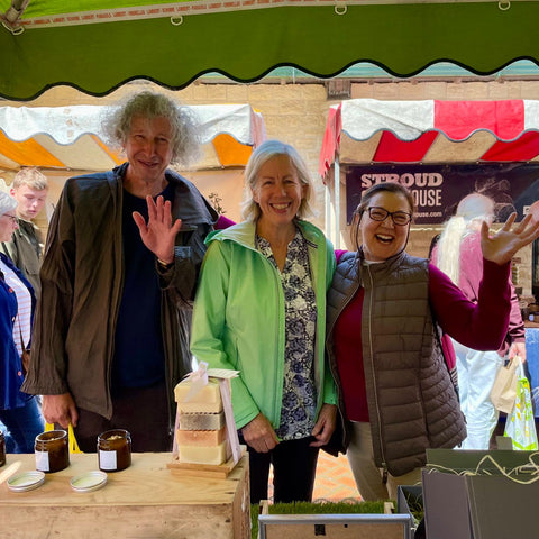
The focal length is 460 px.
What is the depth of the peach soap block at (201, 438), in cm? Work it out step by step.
Edge pixels: (176, 439), (226, 436)
Actual size ≈ 11.2 cm
Size in the image = √((226 - 176)² + (439 - 436)²) = 50 px
Distance from the camera = focal length · actual size / size in the image = 460 · 11.2 / 50 = 103.0 cm
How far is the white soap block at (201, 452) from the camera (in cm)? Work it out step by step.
Edge pixels: (177, 458), (230, 451)
Actual size ≈ 11.7 cm
Size in the image = √((230 - 177)² + (458 - 451)²) = 53 px
Distance from the camera = focal length · actual size / size in the image = 460 · 11.7 / 53 = 101.5 cm
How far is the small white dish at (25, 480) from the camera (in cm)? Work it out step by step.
Edge pixels: (7, 486), (45, 476)
Actual size ≈ 8.3 cm
Size in the image = √((45 - 7)² + (486 - 476)²) = 39 px
Distance from the camera = focal length · actual size / size in the image = 460 · 8.3 / 39 = 97.9 cm
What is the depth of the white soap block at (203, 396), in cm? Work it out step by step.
Edge pixels: (174, 396), (220, 396)
Actual size ≈ 9.9 cm
Size in the image = 220 - 174 = 46 px
Distance from the camera = focal length · actual size / size in the image = 460 · 9.9 / 46 = 99.0 cm
